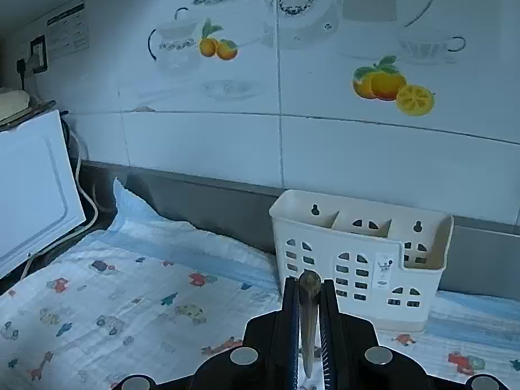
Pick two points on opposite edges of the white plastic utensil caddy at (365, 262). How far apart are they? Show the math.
Real span ~ 18.4 cm
Opposite edges: (275, 248), (440, 275)
Span in the image = sqrt((440 - 275)**2 + (275 - 248)**2) = 167 px
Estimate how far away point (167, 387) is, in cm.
7.3
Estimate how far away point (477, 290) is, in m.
0.426
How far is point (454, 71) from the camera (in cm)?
35.0
